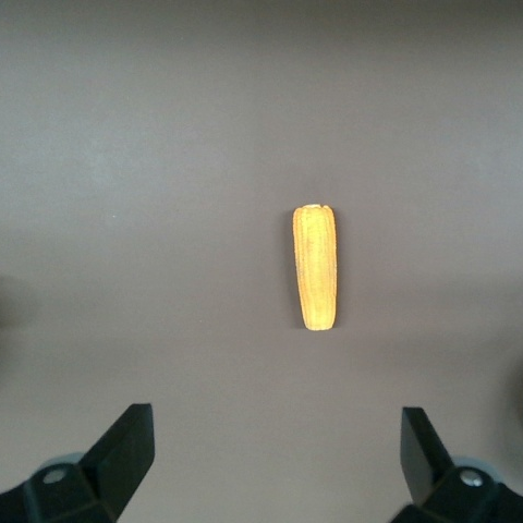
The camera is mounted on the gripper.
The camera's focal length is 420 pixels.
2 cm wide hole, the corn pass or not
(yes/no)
No.
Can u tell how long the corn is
Approximately 15.5 cm.
